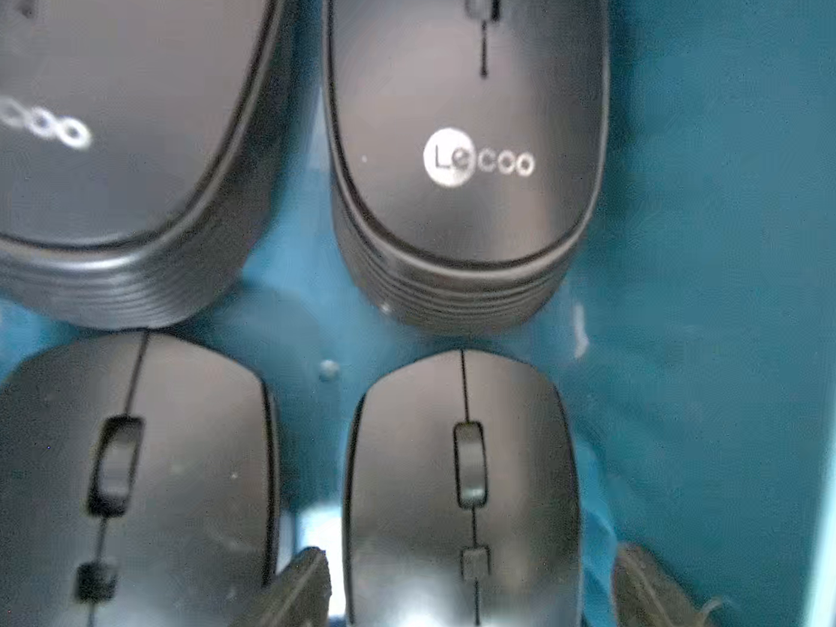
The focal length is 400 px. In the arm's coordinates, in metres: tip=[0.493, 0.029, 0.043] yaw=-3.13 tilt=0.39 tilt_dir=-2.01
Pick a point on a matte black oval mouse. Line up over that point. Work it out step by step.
Matte black oval mouse: at (466, 71)
Where the gripper would land: (472, 568)
Offset right in the picture ≈ -0.003 m
Offset up in the picture ≈ 0.100 m
Picture right, in the arm's axes = (cos(yaw), sin(yaw)) = (cos(-3.13), sin(-3.13)) = (-1.000, -0.012)
Picture up, in the arm's axes = (-sin(yaw), cos(yaw)) = (0.012, -1.000)
Move = offset right × picture right + offset up × picture up = -0.003 × (-1.000, -0.012) + 0.100 × (0.012, -1.000) = (0.004, -0.100) m
Goal = tip + move = (0.493, 0.029) + (0.004, -0.100) = (0.497, -0.071) m
Distance to move = √(0.004² + (-0.100)²) = 0.100 m
Lined up already (within 0.02 m)? 0.100 ≥ 0.02, so no
